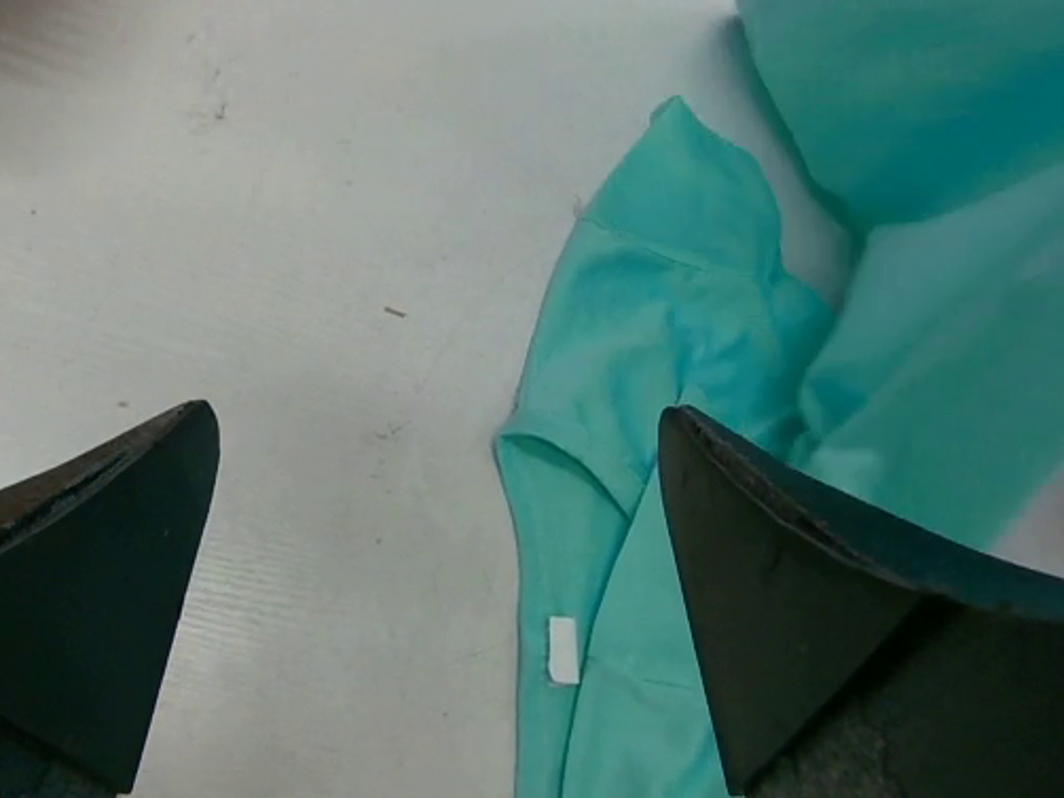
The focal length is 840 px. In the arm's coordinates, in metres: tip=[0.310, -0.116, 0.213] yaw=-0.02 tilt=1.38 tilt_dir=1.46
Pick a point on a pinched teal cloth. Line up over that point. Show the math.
Pinched teal cloth: at (948, 49)
Where the gripper would land: (248, 592)
Gap right in the image ≈ 0.289 m
Gap up in the image ≈ 0.262 m
Image right, in the arm's axes = (cos(yaw), sin(yaw)) = (cos(-0.02), sin(-0.02)) = (1.000, -0.020)
Image up, in the arm's axes = (-sin(yaw), cos(yaw)) = (0.020, 1.000)
Move = gap right * image right + gap up * image up = 0.289 * (1.000, -0.020) + 0.262 * (0.020, 1.000) = (0.294, 0.256) m
Goal = tip + move = (0.310, -0.116) + (0.294, 0.256) = (0.604, 0.140) m
Distance to move = sqrt(0.294^2 + 0.256^2) = 0.390 m
Lined up to begin with (within 0.02 m)? 0.390 >= 0.02, so no
